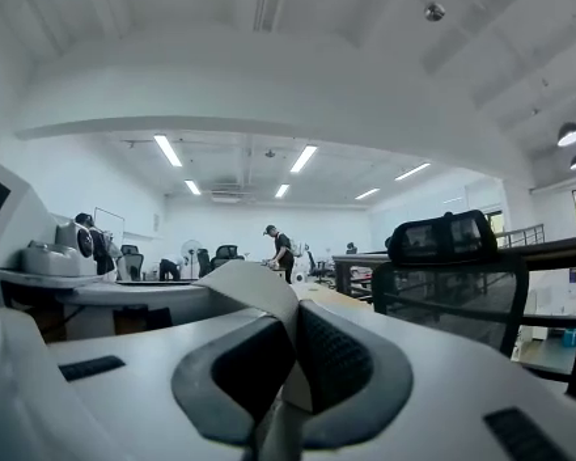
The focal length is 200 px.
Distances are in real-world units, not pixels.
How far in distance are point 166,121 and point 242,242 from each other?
4.366 metres

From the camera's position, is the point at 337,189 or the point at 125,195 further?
the point at 337,189

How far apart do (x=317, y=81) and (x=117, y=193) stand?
4335 mm

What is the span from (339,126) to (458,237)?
1.564 metres

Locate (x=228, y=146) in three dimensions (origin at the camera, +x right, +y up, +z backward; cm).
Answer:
(-130.8, 180.4, -394.6)

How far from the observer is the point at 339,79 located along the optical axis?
1731 mm

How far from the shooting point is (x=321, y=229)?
5.853m

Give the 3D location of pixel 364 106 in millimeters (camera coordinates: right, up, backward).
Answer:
(827, 1322, -1791)

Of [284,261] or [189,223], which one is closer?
[284,261]

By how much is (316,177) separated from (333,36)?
365.9cm

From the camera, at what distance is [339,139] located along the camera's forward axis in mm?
1838

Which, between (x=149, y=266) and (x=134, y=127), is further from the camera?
(x=149, y=266)

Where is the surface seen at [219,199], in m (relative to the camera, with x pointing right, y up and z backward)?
(-1.925, 0.834, -5.325)

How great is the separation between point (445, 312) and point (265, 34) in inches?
106.49

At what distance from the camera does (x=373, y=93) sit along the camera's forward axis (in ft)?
6.025

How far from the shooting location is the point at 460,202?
12.350 ft

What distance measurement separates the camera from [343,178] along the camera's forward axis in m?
5.285

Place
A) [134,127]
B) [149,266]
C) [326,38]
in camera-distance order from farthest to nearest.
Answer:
[149,266] > [326,38] > [134,127]

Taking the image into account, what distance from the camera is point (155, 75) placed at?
1289mm

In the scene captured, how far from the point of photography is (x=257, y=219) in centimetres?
562.4

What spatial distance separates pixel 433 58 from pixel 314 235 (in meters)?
4.976

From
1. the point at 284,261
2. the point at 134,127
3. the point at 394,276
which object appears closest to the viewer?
the point at 394,276

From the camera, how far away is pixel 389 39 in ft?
5.668
